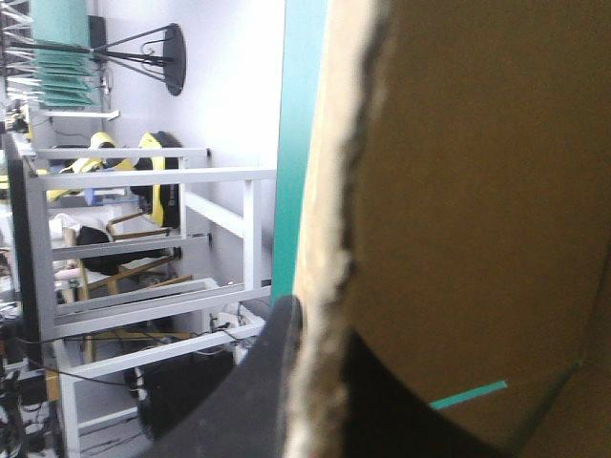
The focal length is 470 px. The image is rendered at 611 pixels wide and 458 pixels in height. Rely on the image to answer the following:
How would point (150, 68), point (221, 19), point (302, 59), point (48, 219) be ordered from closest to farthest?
point (302, 59) → point (48, 219) → point (221, 19) → point (150, 68)

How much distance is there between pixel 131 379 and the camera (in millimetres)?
2169

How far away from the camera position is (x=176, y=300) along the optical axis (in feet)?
6.696

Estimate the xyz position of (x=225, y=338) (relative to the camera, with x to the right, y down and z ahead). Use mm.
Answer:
(-339, 594, 2114)

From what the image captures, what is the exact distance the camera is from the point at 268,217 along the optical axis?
2.376 m

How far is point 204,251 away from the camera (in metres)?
3.107

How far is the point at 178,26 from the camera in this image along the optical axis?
330.9 centimetres

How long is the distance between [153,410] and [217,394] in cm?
226.2

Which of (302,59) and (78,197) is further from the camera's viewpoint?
(78,197)

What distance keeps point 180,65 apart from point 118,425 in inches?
88.59

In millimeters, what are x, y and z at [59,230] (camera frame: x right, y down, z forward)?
(-1761, 182, 3466)

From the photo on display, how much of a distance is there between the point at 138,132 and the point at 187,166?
1470 millimetres

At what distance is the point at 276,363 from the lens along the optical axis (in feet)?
0.276

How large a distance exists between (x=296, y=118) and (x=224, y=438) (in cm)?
48.2

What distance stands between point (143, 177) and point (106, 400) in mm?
1385

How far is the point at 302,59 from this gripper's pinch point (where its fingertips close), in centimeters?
43.6

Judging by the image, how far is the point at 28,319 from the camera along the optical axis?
5.491 ft

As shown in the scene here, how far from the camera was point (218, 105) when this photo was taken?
278.3 cm

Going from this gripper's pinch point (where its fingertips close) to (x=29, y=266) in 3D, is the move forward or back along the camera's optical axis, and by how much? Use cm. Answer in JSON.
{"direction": "forward", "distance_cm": 154.7}

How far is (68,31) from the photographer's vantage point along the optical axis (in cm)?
329.3

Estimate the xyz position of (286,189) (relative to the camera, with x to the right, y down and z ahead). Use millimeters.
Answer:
(-17, -19, 551)

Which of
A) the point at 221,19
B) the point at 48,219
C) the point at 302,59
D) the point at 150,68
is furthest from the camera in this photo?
the point at 150,68

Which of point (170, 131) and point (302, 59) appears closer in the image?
point (302, 59)

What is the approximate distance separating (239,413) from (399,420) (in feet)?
0.075

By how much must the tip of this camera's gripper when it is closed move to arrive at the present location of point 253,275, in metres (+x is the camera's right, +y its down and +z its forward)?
(-0.230, 0.300, 2.115)

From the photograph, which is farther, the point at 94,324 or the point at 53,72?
the point at 53,72

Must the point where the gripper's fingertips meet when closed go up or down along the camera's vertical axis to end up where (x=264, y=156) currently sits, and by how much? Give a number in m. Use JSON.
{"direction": "up", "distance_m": 0.272}
